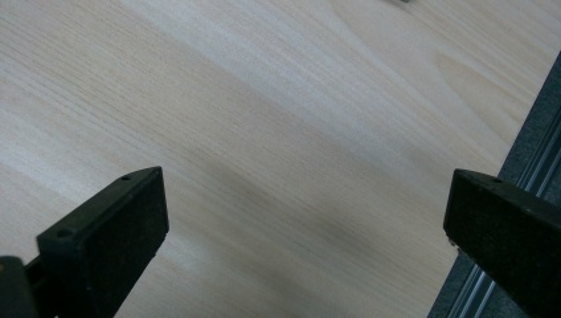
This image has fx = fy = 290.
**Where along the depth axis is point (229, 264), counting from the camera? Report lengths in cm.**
That's 12.5 cm.

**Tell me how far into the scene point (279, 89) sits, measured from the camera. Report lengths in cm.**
Maybe 13.1 cm.

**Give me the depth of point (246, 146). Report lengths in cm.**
The depth is 12.8 cm.

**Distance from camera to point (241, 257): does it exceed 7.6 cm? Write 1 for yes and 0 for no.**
1

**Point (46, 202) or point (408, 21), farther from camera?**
The more distant is point (408, 21).

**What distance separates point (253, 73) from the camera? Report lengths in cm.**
13.0 cm, roughly.

